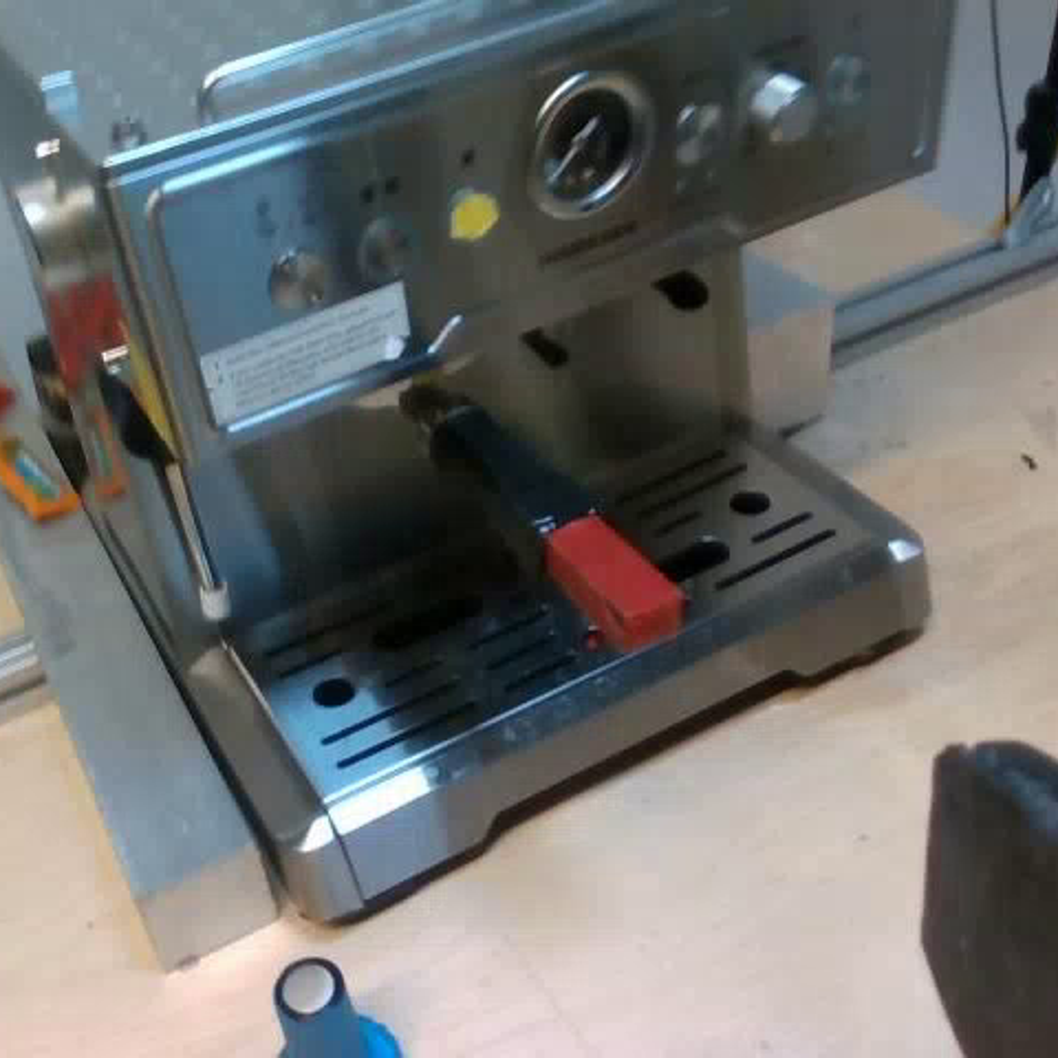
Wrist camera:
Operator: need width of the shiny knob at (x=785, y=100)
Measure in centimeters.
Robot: Best guess: 2.4 cm.
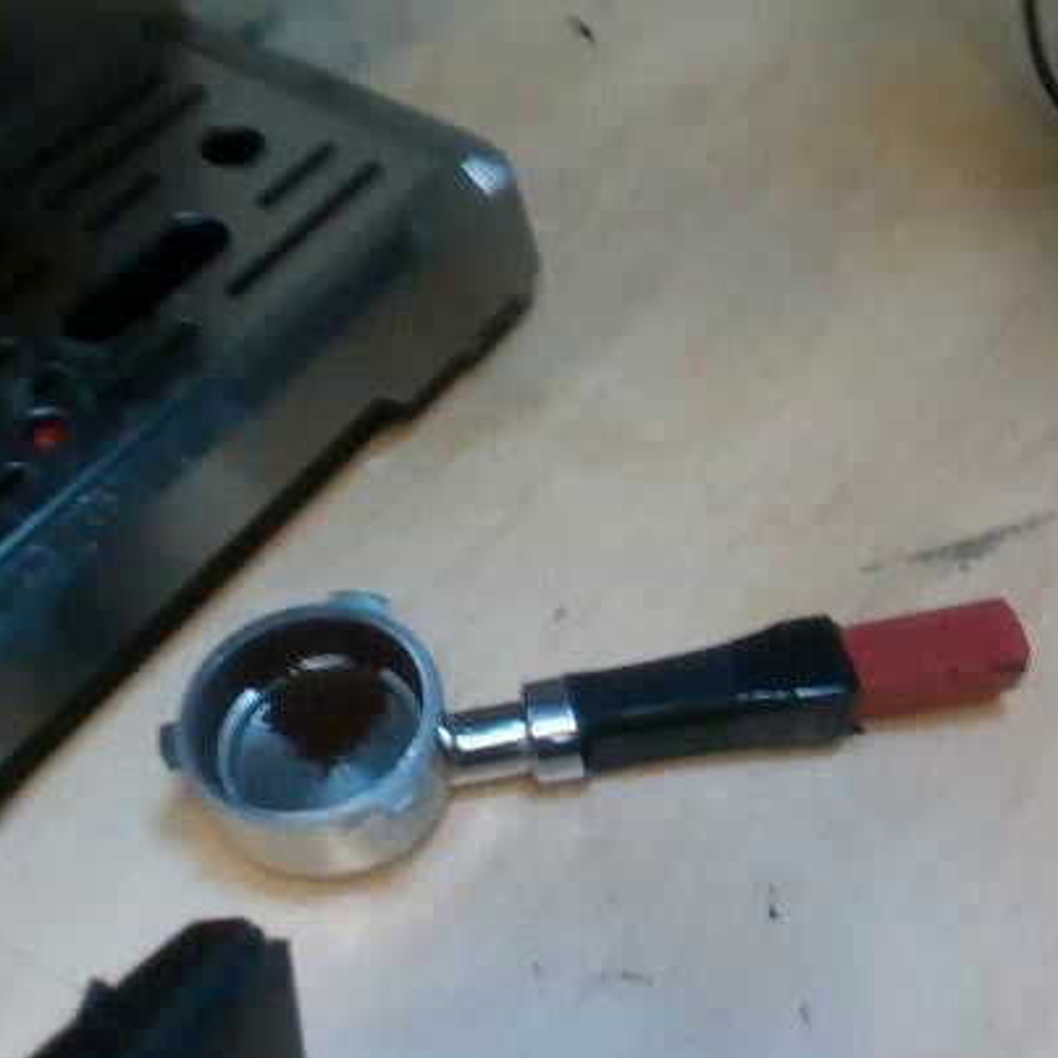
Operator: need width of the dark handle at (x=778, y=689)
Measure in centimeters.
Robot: Best guess: 2.5 cm.
